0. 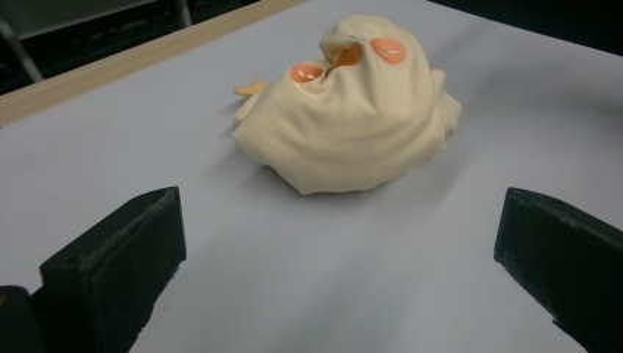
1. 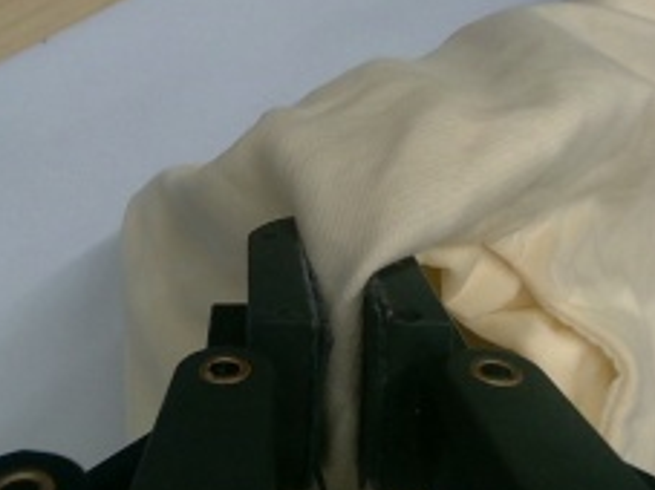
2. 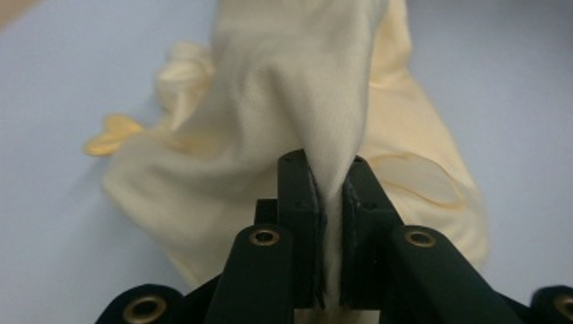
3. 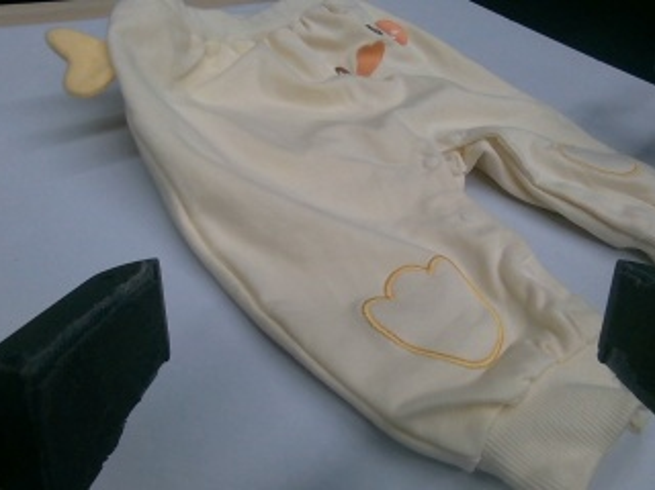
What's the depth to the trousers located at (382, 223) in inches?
The camera depth at the trousers located at (382, 223) is 9.2 inches.
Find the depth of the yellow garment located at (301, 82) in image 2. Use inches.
In camera coordinates, the yellow garment located at (301, 82) in image 2 has a depth of 3.9 inches.
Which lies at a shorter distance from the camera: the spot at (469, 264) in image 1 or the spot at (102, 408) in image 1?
The spot at (469, 264) in image 1 and the spot at (102, 408) in image 1 differ in depth, and the closer of them is the spot at (469, 264) in image 1.
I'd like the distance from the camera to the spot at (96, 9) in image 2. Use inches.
By my estimate, the spot at (96, 9) in image 2 is 11.8 inches from the camera.
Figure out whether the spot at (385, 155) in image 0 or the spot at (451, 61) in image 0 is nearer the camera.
Comparing how far the spot at (451, 61) in image 0 and the spot at (385, 155) in image 0 are from the camera, the nearer is the spot at (385, 155) in image 0.
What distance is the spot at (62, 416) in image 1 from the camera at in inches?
From where the picture was taken, the spot at (62, 416) in image 1 is about 8.0 inches away.
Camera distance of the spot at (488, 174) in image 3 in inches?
The distance from the camera to the spot at (488, 174) in image 3 comes out to 11.7 inches.
